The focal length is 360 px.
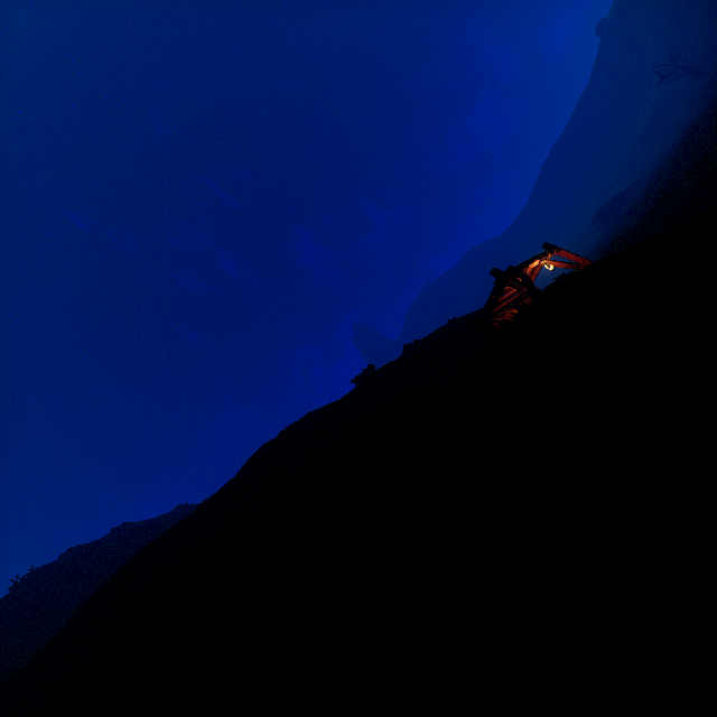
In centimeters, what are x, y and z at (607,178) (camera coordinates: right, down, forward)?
(4850, -3498, 6975)

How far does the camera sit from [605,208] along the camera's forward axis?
50438 millimetres

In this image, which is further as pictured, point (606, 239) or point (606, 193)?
point (606, 193)

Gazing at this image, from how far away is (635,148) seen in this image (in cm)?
5950

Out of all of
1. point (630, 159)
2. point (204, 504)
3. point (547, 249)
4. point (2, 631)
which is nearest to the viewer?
point (204, 504)

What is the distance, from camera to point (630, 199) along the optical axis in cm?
4466

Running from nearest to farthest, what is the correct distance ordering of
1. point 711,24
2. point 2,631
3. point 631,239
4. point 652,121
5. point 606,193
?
point 631,239
point 2,631
point 711,24
point 652,121
point 606,193

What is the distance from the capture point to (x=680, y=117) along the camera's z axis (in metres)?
48.9

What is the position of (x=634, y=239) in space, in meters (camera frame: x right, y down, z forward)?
(13.61, -5.88, 17.67)

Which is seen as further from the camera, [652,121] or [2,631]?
[652,121]

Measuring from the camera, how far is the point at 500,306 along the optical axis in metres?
13.9

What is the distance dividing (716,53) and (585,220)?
1084 inches

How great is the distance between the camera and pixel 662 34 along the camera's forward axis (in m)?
55.0

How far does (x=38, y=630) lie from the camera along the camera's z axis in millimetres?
21078

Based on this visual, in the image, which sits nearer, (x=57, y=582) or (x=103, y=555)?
(x=57, y=582)

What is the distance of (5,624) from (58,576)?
349 cm

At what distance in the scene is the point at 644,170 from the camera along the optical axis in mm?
49562

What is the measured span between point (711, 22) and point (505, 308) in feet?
201

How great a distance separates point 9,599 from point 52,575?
2.47 m

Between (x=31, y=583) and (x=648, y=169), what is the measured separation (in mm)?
77084

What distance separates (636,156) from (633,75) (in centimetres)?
2443

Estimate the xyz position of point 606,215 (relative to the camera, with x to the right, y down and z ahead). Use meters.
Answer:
(35.09, -20.20, 50.69)

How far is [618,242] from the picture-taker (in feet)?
64.6
